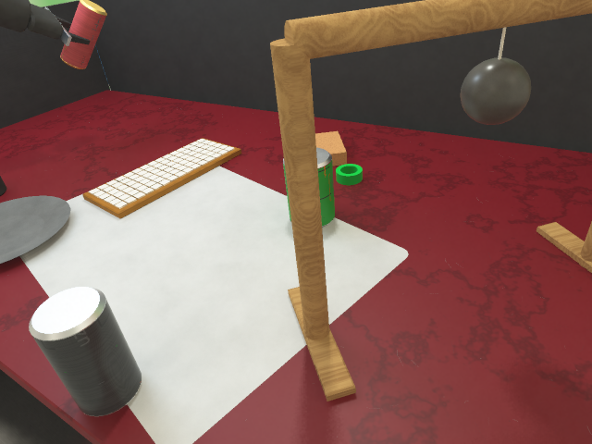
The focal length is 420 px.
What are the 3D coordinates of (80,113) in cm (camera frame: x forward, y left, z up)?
(129.1, 65.9, 33.2)

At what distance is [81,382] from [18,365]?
0.160 metres

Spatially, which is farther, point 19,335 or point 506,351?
point 19,335

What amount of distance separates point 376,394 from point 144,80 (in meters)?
1.301

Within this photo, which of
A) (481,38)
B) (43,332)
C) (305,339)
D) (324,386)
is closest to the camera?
(43,332)

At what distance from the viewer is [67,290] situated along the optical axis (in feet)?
1.333

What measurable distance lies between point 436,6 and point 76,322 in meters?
0.389

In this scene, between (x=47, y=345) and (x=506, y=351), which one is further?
(x=506, y=351)

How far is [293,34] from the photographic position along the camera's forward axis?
0.293 m

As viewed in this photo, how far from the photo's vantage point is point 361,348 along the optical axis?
0.468 metres

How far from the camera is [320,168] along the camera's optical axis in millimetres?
607

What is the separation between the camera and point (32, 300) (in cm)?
58.8

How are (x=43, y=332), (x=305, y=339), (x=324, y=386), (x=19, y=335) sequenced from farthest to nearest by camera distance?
(x=19, y=335)
(x=305, y=339)
(x=324, y=386)
(x=43, y=332)

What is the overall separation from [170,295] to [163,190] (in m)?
0.289

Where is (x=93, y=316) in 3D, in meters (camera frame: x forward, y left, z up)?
(0.376, 0.180, -0.084)

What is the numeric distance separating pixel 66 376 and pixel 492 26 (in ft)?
1.554

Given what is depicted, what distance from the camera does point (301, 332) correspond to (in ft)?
1.622

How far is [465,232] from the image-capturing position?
2.041ft

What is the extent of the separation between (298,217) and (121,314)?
310 millimetres

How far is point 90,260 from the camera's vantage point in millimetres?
653

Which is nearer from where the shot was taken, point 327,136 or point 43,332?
point 43,332

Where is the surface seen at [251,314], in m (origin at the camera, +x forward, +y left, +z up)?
(0.526, 0.056, -0.115)

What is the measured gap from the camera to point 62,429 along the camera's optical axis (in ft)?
3.921
